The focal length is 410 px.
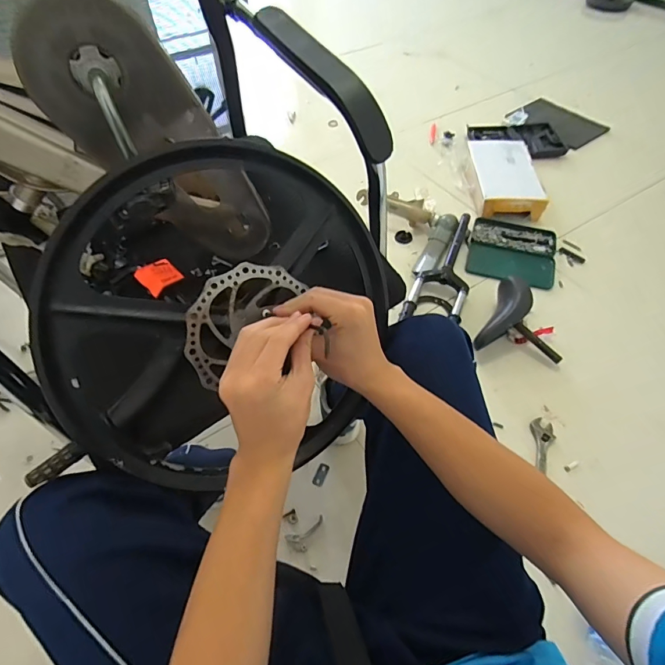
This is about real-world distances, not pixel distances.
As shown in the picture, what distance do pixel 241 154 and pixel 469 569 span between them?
0.505m

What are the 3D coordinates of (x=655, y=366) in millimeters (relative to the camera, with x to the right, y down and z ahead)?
(820, 86, 1030)

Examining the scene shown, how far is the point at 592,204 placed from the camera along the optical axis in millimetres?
1653

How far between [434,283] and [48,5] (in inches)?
38.15

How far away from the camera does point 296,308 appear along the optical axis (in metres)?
0.387

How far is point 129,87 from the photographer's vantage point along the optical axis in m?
0.438

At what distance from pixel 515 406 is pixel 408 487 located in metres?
0.574

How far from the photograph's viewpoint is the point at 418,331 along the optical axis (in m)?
0.470

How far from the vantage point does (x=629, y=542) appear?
0.787 meters

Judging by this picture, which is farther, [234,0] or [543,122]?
[543,122]

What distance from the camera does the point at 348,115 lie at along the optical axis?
0.500 m

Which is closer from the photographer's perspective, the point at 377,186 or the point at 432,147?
the point at 377,186

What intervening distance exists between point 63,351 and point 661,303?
1.373 m

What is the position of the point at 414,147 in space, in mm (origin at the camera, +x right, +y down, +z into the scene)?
(332, -746, 1640)

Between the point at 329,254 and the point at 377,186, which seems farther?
the point at 329,254

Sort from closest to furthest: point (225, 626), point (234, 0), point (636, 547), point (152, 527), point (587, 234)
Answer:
point (225, 626) < point (152, 527) < point (234, 0) < point (636, 547) < point (587, 234)

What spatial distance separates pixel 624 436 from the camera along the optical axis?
3.009 ft

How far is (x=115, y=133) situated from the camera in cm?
43.8

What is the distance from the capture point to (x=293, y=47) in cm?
52.8

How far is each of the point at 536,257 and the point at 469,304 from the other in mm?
285

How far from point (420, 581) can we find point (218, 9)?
0.809m

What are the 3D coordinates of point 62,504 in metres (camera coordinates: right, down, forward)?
(-0.238, 0.152, 0.358)

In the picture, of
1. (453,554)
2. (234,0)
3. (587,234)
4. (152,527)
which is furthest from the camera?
(587,234)
